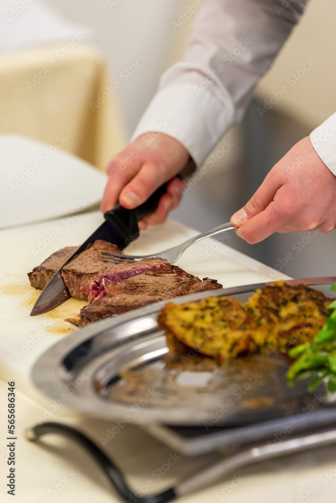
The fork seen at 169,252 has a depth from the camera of 881 mm.
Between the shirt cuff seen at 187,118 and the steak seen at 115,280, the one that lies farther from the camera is the shirt cuff.
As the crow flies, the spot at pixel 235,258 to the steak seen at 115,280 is 155 mm.
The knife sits 909 mm from the camera.
